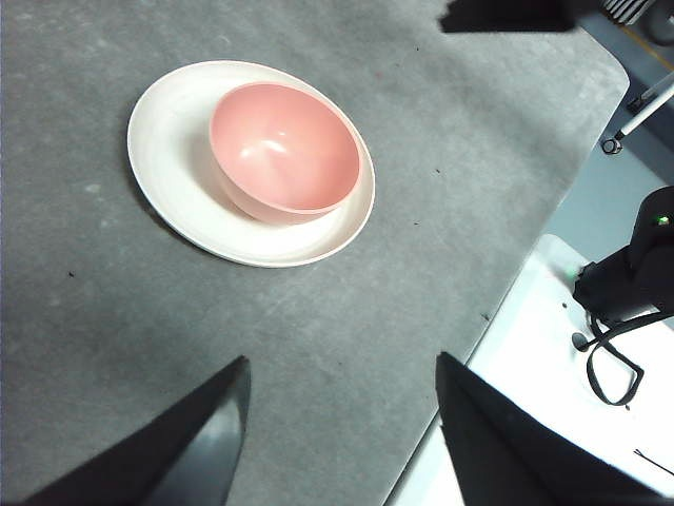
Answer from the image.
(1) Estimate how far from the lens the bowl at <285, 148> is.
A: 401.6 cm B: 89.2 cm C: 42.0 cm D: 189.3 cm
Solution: C
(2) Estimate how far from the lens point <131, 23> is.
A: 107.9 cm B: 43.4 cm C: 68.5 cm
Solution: B
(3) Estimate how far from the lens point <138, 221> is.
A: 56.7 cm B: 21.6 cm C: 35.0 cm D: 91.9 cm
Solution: C
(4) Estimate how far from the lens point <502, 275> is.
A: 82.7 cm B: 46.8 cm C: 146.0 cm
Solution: B
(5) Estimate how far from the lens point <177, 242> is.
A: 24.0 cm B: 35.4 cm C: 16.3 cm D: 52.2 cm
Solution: B
